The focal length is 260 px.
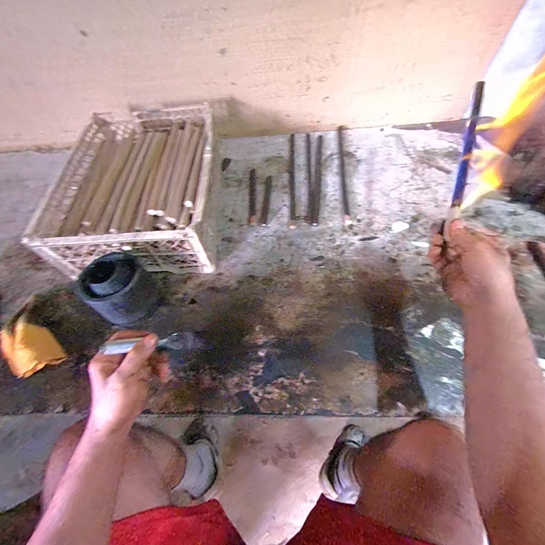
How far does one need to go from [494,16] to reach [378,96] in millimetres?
250

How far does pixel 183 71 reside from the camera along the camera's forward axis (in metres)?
0.645

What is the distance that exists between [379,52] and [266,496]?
4.065 ft

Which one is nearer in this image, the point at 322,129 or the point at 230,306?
the point at 230,306

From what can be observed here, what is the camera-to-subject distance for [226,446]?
0.810 meters

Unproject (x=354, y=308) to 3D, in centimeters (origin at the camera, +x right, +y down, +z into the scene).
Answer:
(15.7, 6.8, 49.0)

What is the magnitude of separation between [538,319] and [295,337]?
0.430 meters

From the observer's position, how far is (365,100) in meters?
0.698

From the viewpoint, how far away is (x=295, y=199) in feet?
2.085

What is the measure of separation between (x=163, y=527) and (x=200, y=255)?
425 millimetres

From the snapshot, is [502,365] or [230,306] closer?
[502,365]

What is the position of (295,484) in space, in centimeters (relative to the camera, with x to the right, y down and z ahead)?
(7.0, 65.2, 78.9)

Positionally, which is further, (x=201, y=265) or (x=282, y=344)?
(x=201, y=265)

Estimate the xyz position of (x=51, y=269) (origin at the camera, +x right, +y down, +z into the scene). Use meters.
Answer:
(-0.491, -0.007, 0.572)

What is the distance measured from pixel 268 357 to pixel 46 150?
912 millimetres

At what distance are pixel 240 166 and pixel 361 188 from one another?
1.083ft

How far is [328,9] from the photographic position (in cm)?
55.0

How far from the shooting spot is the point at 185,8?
550mm

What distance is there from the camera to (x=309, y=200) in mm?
629

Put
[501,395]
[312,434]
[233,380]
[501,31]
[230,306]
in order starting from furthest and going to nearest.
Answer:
[312,434] > [501,31] > [230,306] > [233,380] > [501,395]

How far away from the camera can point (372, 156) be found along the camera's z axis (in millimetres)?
687

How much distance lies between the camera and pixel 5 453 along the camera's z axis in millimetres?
851

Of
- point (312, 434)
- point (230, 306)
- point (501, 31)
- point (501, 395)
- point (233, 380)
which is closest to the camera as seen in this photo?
point (501, 395)
